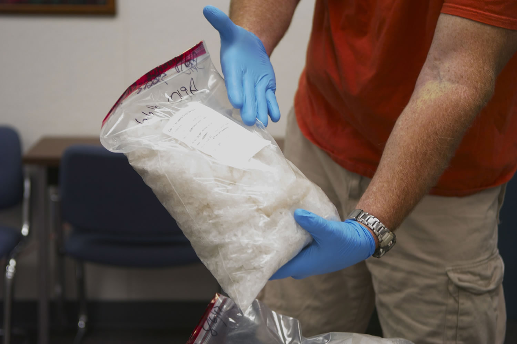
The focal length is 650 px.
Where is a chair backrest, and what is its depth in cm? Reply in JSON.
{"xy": [109, 195], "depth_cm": 181.3}
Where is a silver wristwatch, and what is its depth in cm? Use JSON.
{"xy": [377, 229], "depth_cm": 95.2}
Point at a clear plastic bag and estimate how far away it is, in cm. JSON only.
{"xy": [214, 171], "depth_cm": 88.9}
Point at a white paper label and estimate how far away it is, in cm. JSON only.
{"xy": [214, 134], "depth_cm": 90.8}
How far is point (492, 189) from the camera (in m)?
1.206
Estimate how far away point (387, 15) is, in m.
1.115
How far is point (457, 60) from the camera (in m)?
0.979
